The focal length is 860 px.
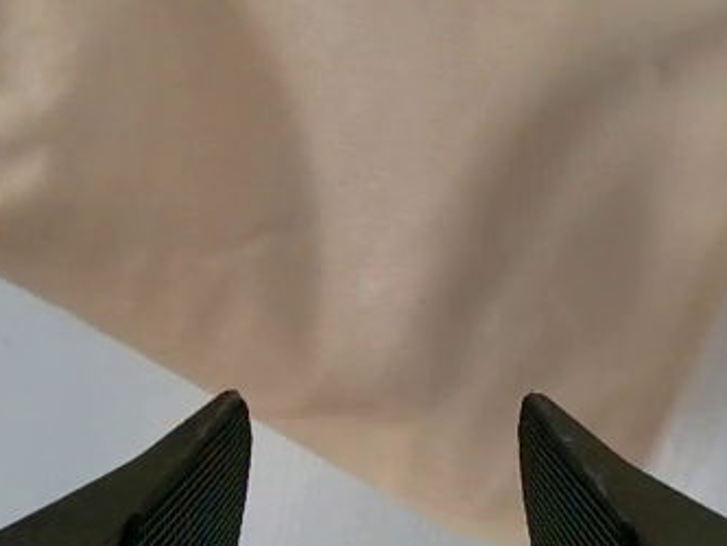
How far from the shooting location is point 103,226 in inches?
11.44

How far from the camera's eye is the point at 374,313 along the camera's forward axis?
253mm

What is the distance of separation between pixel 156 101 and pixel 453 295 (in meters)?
0.116

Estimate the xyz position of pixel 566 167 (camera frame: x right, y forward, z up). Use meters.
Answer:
(0.054, 0.227, 0.028)

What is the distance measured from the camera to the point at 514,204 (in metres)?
0.234

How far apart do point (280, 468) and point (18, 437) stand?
11.3 cm

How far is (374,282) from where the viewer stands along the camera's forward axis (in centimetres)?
25.3

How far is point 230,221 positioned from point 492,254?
3.34 inches

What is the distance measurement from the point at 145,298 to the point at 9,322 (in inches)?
2.60

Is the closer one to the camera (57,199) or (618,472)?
(618,472)

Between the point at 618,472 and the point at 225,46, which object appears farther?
the point at 225,46

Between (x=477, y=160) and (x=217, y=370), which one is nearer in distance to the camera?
(x=477, y=160)

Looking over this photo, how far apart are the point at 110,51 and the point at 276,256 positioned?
90mm

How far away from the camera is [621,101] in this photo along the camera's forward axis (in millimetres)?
221

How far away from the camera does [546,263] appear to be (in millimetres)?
232

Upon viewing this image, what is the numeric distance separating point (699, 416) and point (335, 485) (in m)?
0.111

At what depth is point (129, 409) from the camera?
0.973 feet

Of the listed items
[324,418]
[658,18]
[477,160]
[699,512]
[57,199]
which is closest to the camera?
[699,512]

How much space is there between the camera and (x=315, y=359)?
263 millimetres

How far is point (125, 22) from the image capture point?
0.924 ft

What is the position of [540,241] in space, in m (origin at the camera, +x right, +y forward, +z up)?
(0.048, 0.232, 0.008)

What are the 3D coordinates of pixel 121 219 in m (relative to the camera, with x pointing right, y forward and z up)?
(-0.080, 0.288, 0.018)

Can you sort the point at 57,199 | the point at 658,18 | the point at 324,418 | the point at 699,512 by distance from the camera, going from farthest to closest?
1. the point at 57,199
2. the point at 324,418
3. the point at 658,18
4. the point at 699,512
